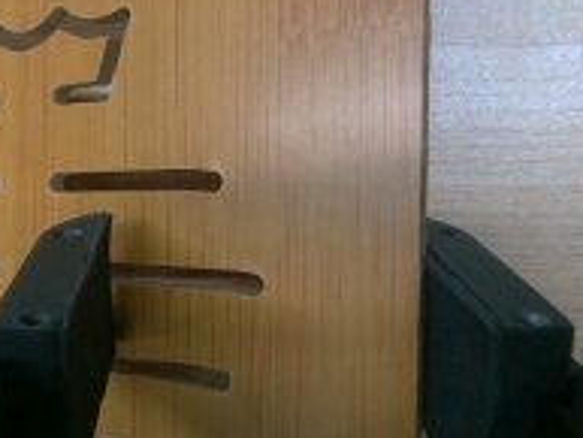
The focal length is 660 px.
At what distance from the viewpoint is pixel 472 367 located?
78mm

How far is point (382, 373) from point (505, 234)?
5.6 centimetres

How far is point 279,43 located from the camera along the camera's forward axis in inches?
3.56

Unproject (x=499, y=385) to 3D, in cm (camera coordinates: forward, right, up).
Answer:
(7.5, 2.2, -1.8)

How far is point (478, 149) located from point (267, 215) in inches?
2.26

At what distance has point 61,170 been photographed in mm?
104

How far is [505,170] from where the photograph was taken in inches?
5.18

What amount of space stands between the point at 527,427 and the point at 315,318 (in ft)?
0.091

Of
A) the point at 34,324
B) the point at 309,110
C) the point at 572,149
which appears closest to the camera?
the point at 34,324

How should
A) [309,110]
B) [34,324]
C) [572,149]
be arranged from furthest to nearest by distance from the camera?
[572,149] → [309,110] → [34,324]

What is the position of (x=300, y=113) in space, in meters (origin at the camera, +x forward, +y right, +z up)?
(0.090, 0.001, 0.014)

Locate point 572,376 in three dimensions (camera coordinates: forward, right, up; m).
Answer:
(0.075, 0.030, -0.017)

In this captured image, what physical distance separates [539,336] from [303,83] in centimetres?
4.3

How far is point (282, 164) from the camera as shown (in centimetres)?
9.1

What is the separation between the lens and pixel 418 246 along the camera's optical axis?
0.086 meters

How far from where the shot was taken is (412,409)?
86mm

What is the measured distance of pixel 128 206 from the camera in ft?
0.322

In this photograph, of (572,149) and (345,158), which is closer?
(345,158)

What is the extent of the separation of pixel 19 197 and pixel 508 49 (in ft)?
0.310

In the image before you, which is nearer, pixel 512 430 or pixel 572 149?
pixel 512 430

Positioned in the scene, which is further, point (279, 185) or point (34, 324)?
point (279, 185)

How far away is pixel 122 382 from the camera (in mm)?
98
